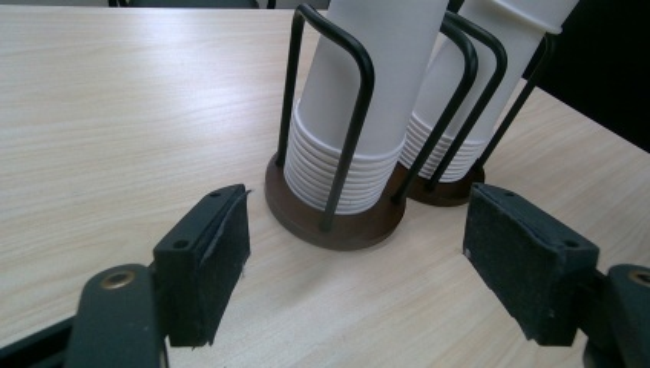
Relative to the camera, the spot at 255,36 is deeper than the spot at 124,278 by 36.4 cm.
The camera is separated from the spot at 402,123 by 19.2 cm.
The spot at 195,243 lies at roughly 6.8 cm from the camera.
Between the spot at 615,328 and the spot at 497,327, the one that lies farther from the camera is the spot at 497,327.
